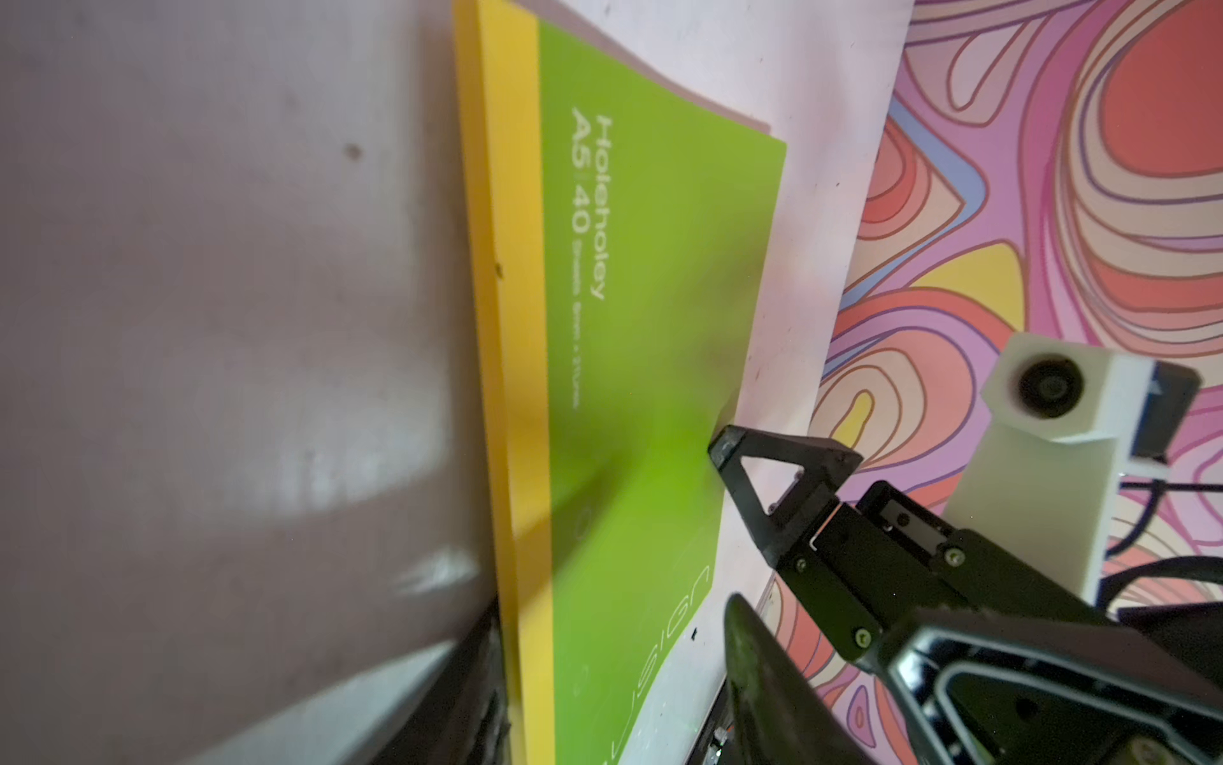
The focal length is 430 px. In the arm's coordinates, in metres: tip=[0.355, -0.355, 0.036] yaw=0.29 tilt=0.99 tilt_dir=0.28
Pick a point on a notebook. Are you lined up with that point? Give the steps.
Notebook: pixel (629, 332)
Spot straight below the gripper: (557, 581)
Gap right in the image ≈ 0.032 m
Gap up in the image ≈ 0.050 m
Image right, in the arm's axes = (cos(yaw), sin(yaw)) = (cos(0.29), sin(0.29)) = (0.958, 0.286)
Image up, in the arm's axes = (-sin(yaw), cos(yaw)) = (-0.286, 0.958)
Move = gap right × image right + gap up × image up = 0.032 × (0.958, 0.286) + 0.050 × (-0.286, 0.958) = (0.016, 0.057) m
Goal = tip + move = (0.355, -0.355) + (0.016, 0.057) = (0.371, -0.298) m
Length of the move = √(0.016² + 0.057²) = 0.059 m
Lined up (within 0.02 m)? 0.059 ≥ 0.02, so no
